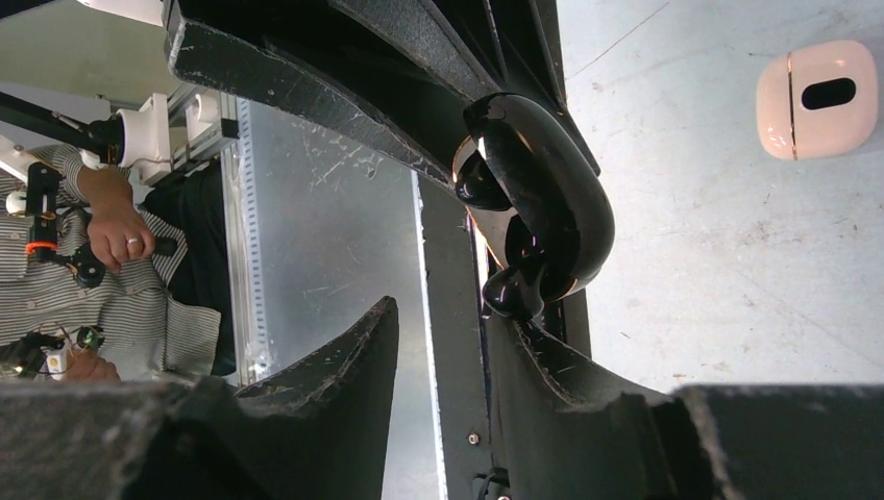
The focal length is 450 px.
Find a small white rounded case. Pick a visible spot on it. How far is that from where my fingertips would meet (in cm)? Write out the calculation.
Where the fingertips would meet: at (443, 304), depth: about 14.9 cm
Small white rounded case: at (817, 82), depth: about 20.7 cm
Forward = object depth - fingertip depth = 20.7 - 14.9 = 5.8 cm
Right of the fingertips: about 17.4 cm
Down from the fingertips: about -9.6 cm
Straight-line distance = sqrt(forward^2 + right^2 + down^2) = sqrt(5.8^2 + 17.4^2 + (-9.6)^2) = 20.7 cm
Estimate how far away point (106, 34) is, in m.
1.72
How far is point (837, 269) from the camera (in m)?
0.22
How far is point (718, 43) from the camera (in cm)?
25.4
